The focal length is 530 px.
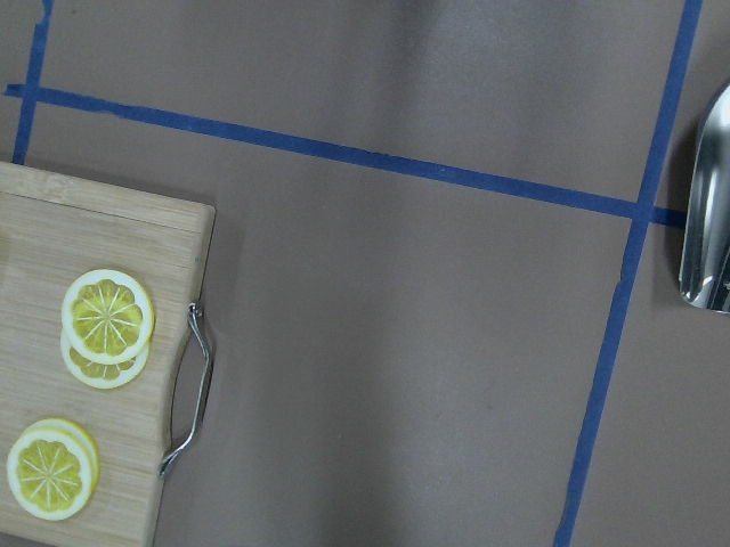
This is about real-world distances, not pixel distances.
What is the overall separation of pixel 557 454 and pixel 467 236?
149 millimetres

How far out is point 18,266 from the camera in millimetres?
339

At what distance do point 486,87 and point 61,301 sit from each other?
0.30 meters

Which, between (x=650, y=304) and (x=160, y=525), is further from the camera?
(x=160, y=525)

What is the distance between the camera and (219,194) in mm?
343

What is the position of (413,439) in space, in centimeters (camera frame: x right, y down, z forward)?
(3.0, 10.8, 34.0)

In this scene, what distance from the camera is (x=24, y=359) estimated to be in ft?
1.12

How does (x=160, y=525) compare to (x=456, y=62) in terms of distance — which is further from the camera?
(x=160, y=525)

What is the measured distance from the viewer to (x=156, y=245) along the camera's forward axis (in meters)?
0.33

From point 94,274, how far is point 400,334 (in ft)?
0.64

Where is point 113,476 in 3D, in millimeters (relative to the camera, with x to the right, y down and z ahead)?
(-163, 133, 340)

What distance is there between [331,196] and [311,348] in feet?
0.33

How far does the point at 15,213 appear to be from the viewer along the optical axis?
33.8 cm

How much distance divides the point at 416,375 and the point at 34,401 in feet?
0.81

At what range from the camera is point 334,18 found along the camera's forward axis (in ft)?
1.09

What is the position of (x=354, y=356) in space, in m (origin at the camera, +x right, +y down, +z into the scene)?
(-0.008, 0.055, 0.341)

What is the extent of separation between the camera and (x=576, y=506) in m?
0.33

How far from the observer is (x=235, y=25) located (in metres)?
0.34

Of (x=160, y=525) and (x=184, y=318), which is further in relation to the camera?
(x=160, y=525)

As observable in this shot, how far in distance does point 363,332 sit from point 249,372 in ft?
0.26

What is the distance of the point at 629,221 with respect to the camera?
1.057 feet
